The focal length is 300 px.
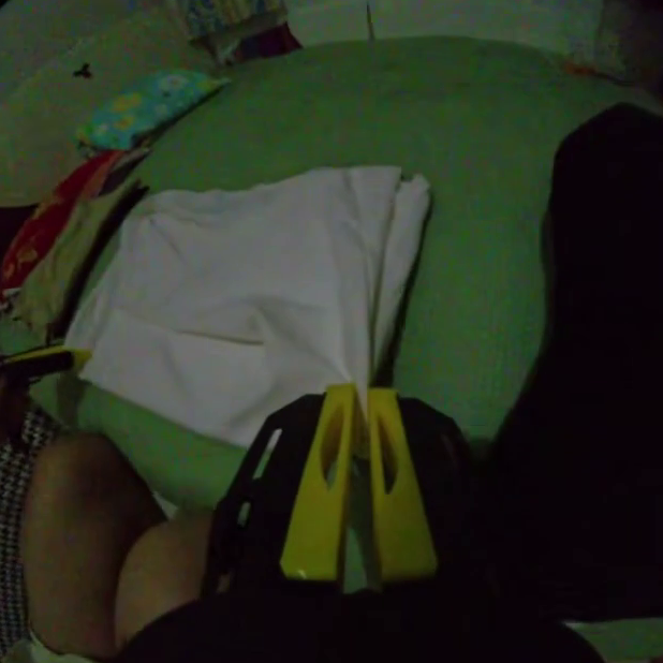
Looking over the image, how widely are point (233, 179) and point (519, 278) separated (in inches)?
17.49

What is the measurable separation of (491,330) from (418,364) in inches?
2.63

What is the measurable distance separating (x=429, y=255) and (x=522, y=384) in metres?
0.145

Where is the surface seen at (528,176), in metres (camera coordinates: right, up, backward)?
(0.227, 0.204, -0.302)

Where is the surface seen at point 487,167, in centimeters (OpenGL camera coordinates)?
(18.2, 21.3, -32.3)

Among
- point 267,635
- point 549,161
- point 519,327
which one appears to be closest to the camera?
point 267,635

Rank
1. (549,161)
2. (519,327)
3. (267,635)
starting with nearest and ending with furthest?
(267,635) → (519,327) → (549,161)

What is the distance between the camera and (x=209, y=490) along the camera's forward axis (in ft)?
0.790

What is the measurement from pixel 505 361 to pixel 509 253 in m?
0.113

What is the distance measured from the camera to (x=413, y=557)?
2.02 inches

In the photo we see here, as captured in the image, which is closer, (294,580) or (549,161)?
(294,580)

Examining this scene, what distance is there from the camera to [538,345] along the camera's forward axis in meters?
0.204

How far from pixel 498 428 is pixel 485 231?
19.5 cm

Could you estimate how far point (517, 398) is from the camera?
0.190 m

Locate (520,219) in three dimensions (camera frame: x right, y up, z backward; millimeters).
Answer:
(189, 127, -270)

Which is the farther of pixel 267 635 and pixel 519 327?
pixel 519 327

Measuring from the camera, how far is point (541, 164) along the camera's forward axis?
31.0 cm

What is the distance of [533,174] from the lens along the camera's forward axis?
0.992 feet

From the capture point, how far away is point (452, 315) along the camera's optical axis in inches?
9.42

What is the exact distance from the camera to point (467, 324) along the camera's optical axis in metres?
0.232

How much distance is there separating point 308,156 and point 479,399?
0.419 meters

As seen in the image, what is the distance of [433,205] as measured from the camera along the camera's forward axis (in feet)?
1.007

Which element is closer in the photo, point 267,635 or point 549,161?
point 267,635
